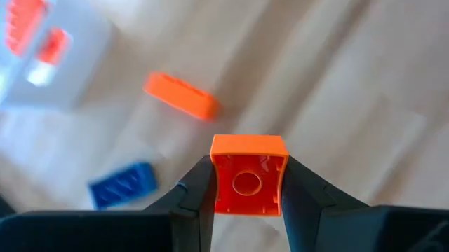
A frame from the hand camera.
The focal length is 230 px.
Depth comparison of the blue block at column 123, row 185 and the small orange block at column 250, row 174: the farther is the blue block.
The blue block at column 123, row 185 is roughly 1.3 in across.
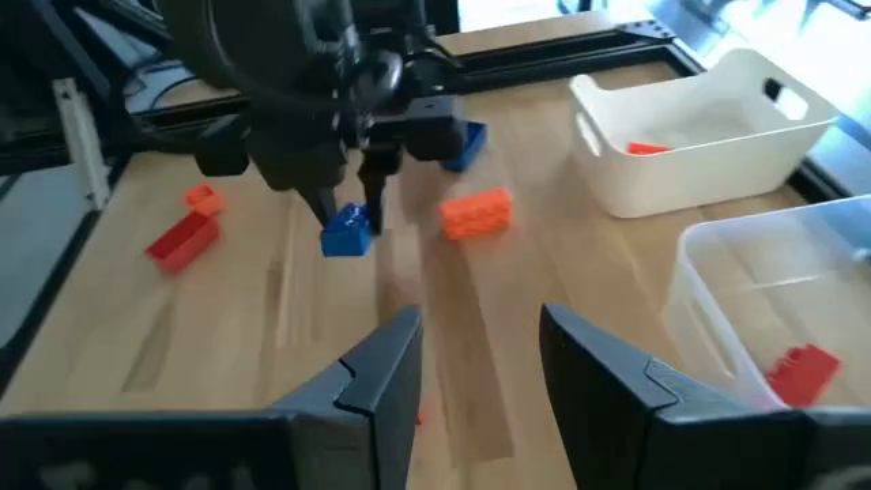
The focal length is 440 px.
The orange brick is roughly 1.4 in across.
